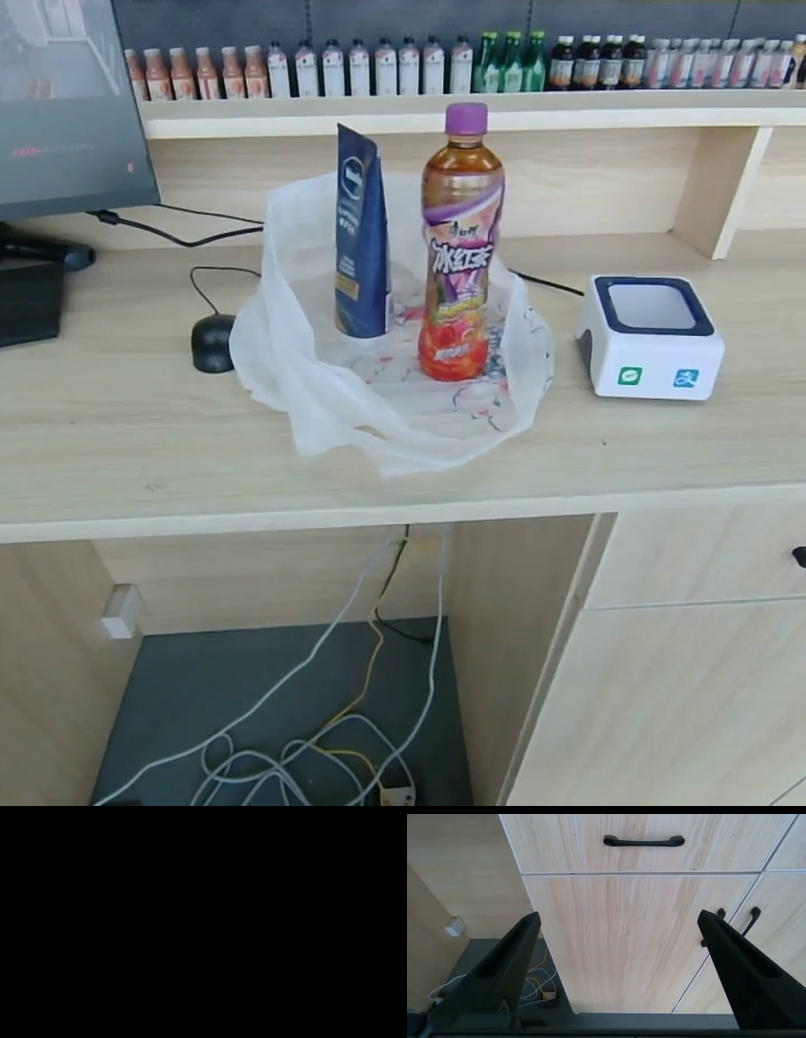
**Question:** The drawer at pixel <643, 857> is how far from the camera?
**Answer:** 14.7 inches

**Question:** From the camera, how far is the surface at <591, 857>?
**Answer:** 14.6 inches

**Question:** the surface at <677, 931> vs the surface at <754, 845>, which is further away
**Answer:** the surface at <677, 931>

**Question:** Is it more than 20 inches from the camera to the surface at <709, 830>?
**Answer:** no

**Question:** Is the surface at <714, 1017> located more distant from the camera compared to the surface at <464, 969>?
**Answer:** no

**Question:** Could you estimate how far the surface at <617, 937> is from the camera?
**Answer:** 22.6 inches

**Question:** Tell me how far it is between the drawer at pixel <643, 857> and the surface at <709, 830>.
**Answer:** 4.5 inches

